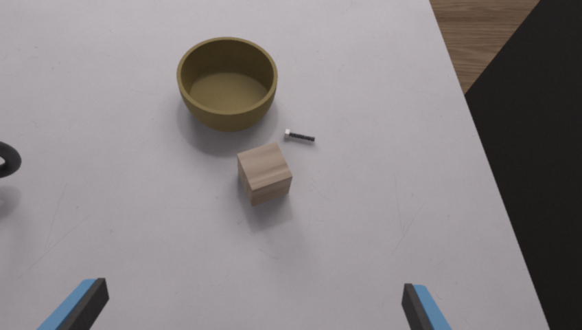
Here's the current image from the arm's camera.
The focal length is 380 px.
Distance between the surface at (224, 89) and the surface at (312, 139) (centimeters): 9.6 centimeters
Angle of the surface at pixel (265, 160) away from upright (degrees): 90 deg
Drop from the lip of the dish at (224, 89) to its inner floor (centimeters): 3.0 centimeters
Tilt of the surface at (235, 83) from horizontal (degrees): 0 deg
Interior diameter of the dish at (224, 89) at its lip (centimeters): 7.9 centimeters
